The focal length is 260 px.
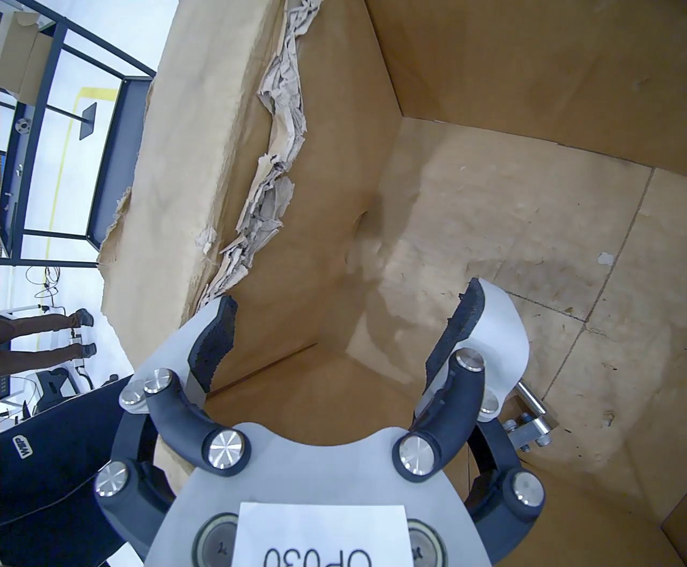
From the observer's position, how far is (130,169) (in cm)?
100.9

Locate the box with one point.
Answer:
[536, 187]

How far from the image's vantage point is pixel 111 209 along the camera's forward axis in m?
1.064

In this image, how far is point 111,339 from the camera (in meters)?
1.686
